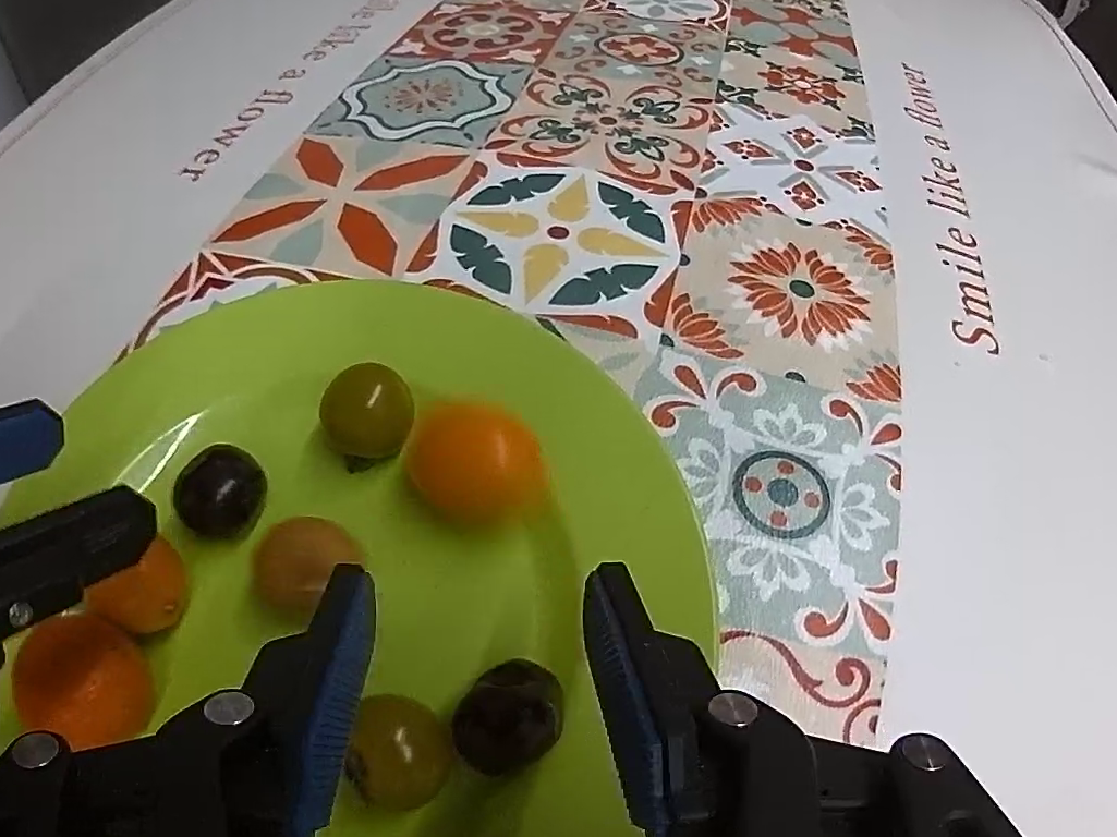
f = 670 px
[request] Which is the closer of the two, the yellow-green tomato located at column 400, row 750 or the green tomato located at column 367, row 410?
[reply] The yellow-green tomato.
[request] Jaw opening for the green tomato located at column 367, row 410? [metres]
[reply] 0.028 metres.
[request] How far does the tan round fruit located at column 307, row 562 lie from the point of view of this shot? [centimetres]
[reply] 16.5 centimetres.
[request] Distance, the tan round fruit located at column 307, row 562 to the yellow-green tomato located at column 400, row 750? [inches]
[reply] 2.2 inches.
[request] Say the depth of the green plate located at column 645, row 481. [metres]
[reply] 0.175 metres.
